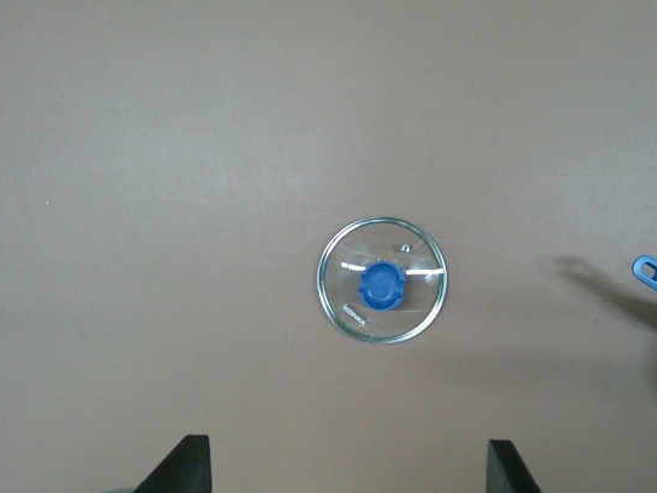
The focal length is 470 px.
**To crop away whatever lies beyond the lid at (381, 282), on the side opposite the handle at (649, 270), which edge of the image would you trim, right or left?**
left

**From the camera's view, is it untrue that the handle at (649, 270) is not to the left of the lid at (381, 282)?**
no

